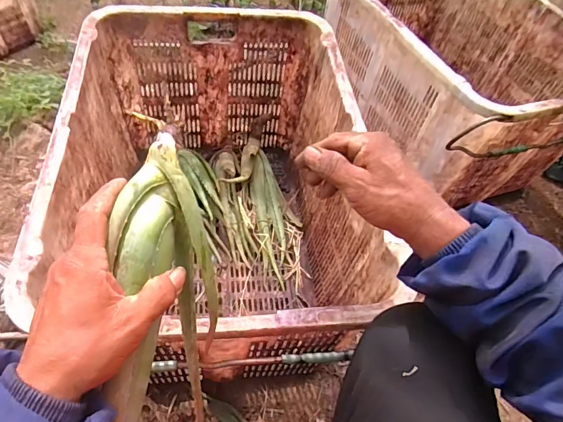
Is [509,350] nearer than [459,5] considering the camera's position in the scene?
Yes

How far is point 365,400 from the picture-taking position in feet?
1.21

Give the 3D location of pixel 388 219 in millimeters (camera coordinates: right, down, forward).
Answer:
(88, 8, 349)

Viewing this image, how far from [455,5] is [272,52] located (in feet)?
1.79

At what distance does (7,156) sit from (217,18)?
1.973ft

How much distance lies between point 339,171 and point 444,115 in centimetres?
51.3

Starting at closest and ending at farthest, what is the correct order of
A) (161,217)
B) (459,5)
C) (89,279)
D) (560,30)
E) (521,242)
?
1. (89,279)
2. (161,217)
3. (521,242)
4. (560,30)
5. (459,5)

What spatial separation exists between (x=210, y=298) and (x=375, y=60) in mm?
741

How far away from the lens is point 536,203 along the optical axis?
0.95 meters

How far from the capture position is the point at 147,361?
30.0 centimetres

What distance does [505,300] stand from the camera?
317 millimetres

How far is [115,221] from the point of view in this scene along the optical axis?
0.28 metres

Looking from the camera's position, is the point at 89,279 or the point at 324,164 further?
the point at 324,164

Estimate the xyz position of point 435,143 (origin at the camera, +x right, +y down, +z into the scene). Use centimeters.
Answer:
(29.6, -12.9, 82.1)

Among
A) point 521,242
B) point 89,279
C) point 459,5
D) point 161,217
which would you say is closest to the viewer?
point 89,279

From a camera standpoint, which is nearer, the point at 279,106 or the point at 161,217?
the point at 161,217

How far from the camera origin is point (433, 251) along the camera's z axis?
341 mm

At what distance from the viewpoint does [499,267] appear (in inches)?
12.67

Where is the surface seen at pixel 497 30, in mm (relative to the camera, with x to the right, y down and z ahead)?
(495, -414, 1001)

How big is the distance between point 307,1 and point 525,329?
1.87 metres

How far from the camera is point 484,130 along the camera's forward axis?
74.2 centimetres

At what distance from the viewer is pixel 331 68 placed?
2.348 ft

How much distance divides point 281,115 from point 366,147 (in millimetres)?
601
